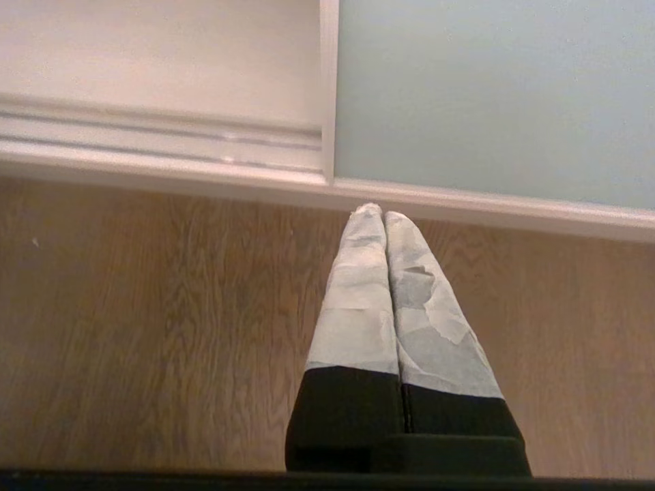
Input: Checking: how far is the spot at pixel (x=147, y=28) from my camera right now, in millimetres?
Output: 764 mm
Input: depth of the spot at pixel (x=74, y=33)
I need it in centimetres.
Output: 75.7 cm
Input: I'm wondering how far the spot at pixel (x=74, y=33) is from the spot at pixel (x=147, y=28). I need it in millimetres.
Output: 123 mm
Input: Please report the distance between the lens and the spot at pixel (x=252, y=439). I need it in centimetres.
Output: 63.8 cm
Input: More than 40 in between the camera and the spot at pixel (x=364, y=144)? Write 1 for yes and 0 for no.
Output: 0
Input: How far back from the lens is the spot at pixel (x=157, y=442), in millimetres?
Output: 633 mm
